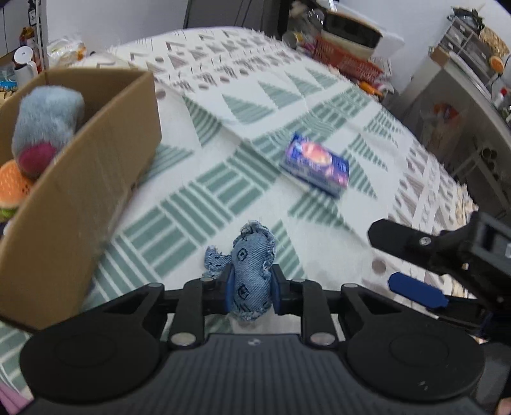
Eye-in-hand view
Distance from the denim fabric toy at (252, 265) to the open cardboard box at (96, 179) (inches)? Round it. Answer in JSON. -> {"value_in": 4}
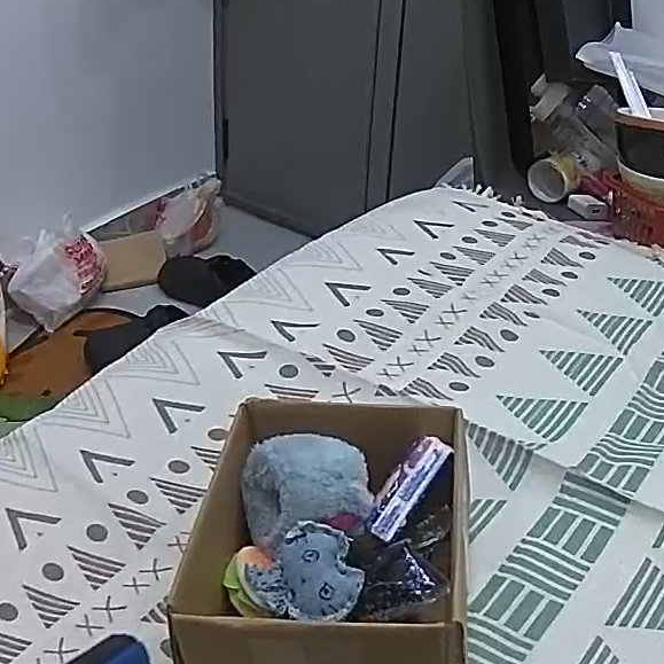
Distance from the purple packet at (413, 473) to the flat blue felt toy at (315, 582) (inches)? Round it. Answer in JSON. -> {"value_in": 4}
